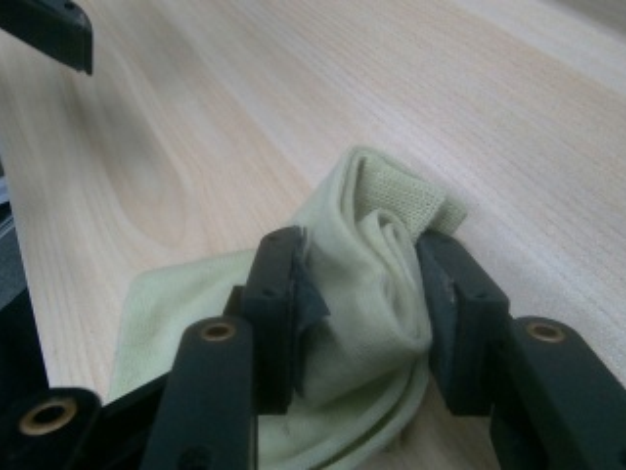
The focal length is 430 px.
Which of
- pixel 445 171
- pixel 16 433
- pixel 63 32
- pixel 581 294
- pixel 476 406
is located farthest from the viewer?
pixel 63 32

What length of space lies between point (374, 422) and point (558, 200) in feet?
0.244

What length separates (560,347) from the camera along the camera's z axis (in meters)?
0.062

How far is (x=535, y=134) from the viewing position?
0.120 m

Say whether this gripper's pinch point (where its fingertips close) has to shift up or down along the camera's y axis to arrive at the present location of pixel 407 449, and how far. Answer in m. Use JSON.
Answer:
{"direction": "down", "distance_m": 0.037}

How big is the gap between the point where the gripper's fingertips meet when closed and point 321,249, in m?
0.026

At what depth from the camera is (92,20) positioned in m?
0.239

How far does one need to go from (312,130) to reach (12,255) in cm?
154.1

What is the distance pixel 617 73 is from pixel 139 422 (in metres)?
0.145

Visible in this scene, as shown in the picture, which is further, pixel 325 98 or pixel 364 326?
pixel 325 98

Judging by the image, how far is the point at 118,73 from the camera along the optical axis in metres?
0.209

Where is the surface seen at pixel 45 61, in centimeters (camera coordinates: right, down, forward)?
(-15.1, -9.8, 23.9)

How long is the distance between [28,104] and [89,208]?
0.320ft

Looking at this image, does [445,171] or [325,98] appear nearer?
[445,171]

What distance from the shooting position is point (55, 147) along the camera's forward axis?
0.202 metres

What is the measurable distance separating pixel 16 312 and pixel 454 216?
0.335 meters

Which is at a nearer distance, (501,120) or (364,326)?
(364,326)

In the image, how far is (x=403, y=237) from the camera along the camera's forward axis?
0.089 meters

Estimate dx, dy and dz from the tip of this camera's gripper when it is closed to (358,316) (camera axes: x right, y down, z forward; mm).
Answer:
(-1, 8, -35)

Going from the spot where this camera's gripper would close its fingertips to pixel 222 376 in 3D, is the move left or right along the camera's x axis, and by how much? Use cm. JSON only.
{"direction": "left", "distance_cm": 2.2}

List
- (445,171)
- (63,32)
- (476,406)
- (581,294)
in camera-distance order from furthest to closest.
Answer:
(63,32) > (445,171) > (581,294) > (476,406)

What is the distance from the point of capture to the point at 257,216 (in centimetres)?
14.4

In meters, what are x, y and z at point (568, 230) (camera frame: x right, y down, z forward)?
(0.065, -0.001, 0.107)

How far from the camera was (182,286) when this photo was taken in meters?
0.114

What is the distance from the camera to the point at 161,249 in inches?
6.02

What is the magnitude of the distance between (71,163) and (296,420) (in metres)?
0.166

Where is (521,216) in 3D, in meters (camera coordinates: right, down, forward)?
(0.055, -0.005, 0.112)
